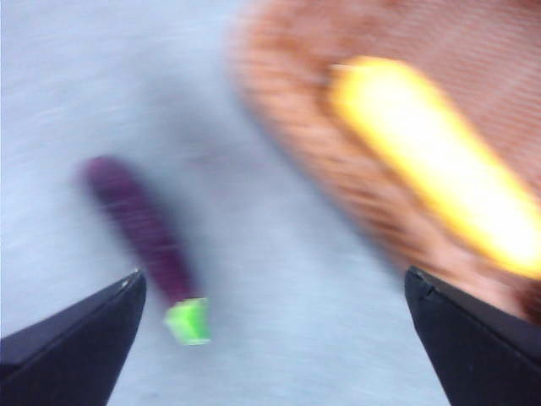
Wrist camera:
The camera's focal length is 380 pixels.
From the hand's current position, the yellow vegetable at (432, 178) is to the right.
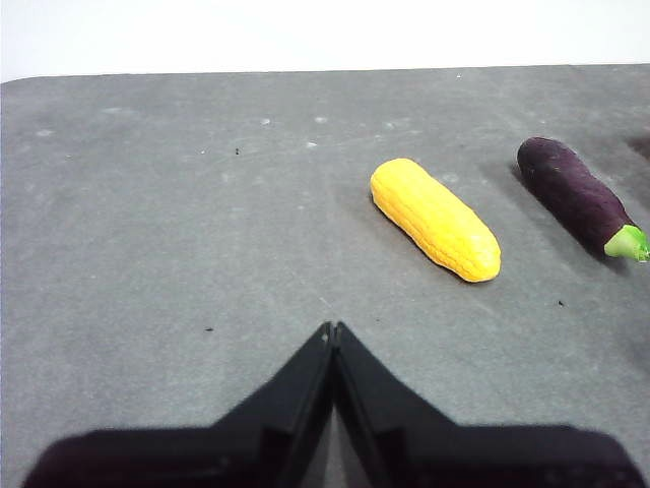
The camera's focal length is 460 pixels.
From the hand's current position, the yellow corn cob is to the right.
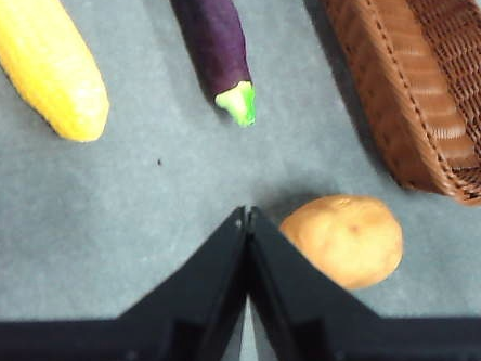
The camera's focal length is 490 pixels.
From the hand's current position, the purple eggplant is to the left.
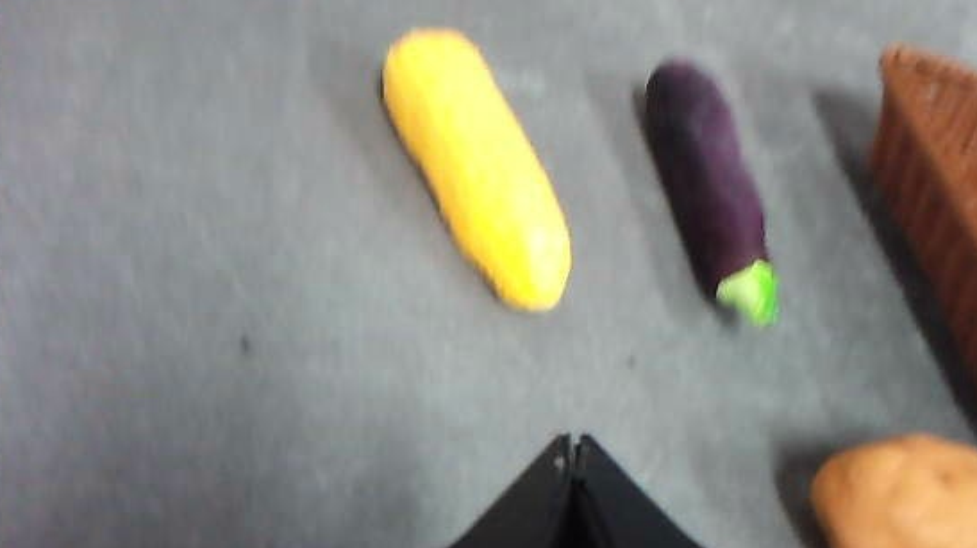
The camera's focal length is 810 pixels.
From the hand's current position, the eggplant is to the right.
